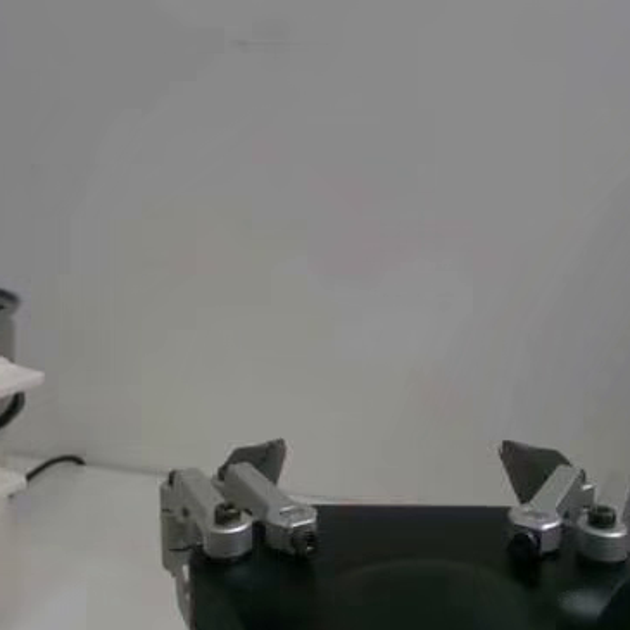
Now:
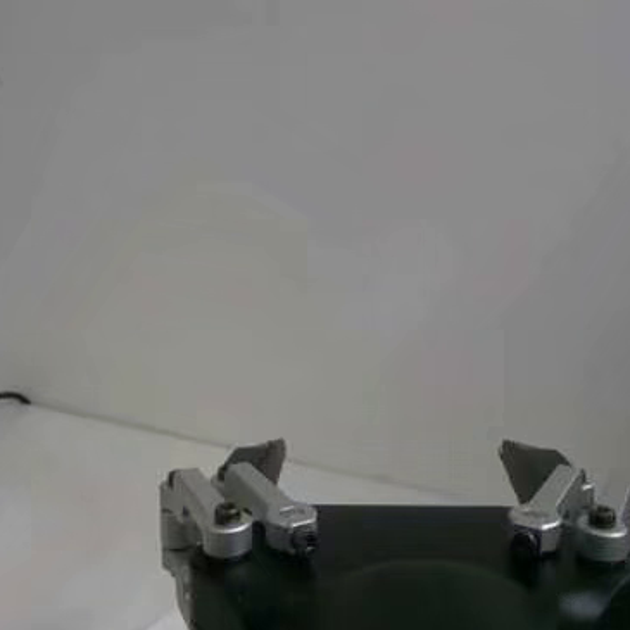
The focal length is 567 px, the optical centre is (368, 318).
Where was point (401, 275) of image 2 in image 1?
[421, 315]
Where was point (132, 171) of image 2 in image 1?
[162, 241]
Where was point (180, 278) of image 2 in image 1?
[215, 336]
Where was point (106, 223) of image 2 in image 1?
[142, 291]
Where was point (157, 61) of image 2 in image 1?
[177, 138]
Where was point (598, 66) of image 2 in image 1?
[589, 103]
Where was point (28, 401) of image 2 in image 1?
[83, 462]
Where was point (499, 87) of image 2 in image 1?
[497, 131]
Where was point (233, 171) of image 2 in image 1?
[256, 233]
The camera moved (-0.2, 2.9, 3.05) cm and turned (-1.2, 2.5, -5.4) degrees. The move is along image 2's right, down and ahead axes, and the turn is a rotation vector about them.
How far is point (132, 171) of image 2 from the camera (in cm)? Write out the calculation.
Same point in image 1: (162, 241)
Lens distortion: small
With the camera's turn undone = (162, 241) rotated by (1.2, -2.5, 5.4) degrees = (142, 207)
Parallax in y = 207 - 171 = 36 px
Pixels from centre = 207 - 318 = -111 px
Depth = (focal length · move down - pixels from centre · move ahead) / parallax = (567 · 2.9 - (-111) · 3.05) / 36 = (1644.3 - (-338.55)) / 36 = 1982.85 / 36 = 55.1 cm
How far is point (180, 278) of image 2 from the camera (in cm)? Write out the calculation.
Same point in image 1: (215, 336)
Lens distortion: small
With the camera's turn undone = (215, 336) rotated by (1.2, -2.5, 5.4) degrees = (188, 308)
Parallax in y = 308 - 278 = 30 px
Pixels from centre = 308 - 318 = -10 px
Depth = (focal length · move down - pixels from centre · move ahead) / parallax = (567 · 2.9 - (-10) · 3.05) / 30 = (1644.3 - (-30.5)) / 30 = 1674.8 / 30 = 55.8 cm
